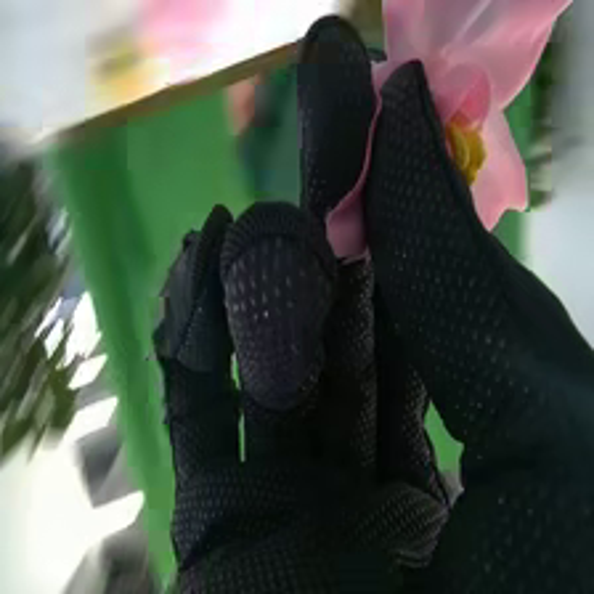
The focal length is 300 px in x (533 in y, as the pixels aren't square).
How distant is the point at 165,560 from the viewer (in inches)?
54.23

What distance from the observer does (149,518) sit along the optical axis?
1.345 metres

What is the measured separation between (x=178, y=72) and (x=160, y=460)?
130.7 cm

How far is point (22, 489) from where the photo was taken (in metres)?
2.313

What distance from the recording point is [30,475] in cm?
241.5

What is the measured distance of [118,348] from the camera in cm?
126.3

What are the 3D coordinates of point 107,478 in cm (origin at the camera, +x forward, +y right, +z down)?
(324.7, -210.4, 113.0)

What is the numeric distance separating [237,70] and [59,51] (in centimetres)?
15.3

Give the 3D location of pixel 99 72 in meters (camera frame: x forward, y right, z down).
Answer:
(0.215, -0.145, -0.090)

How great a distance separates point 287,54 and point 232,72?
5.8 cm

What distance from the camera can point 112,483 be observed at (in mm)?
3262

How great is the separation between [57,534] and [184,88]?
3.285 meters

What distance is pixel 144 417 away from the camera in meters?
1.309

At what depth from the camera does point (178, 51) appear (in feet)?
0.743
